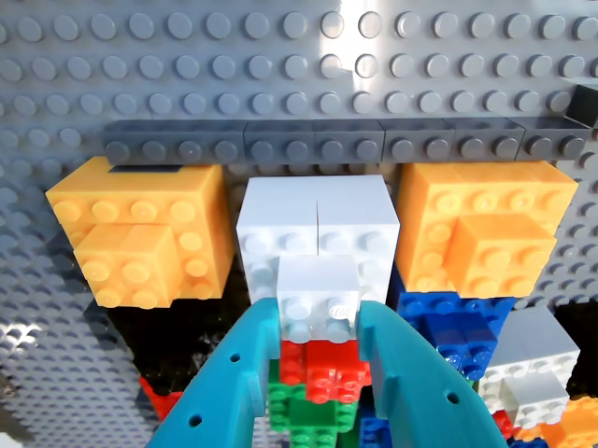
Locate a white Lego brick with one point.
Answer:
[318, 296]

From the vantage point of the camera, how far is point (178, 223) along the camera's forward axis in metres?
0.066

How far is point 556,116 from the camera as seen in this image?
0.077 meters

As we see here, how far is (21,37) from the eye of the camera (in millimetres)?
64

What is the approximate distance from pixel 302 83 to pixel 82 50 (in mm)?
45

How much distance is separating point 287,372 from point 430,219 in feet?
0.184

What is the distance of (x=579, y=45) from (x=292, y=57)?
0.061 meters

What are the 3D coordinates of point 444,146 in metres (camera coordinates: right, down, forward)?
(0.030, -0.016, 0.070)

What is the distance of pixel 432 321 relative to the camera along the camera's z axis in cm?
8.3

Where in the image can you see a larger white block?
(322,225)

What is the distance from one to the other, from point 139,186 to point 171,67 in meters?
0.026

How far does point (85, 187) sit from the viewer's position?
0.065 meters

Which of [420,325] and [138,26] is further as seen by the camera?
[420,325]

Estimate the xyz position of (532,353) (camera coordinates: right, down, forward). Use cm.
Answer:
(7.0, 4.0, 10.0)

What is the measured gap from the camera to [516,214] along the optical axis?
0.068m

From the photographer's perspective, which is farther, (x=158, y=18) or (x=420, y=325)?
(x=420, y=325)

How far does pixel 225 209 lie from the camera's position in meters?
0.082

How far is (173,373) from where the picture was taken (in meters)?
0.085
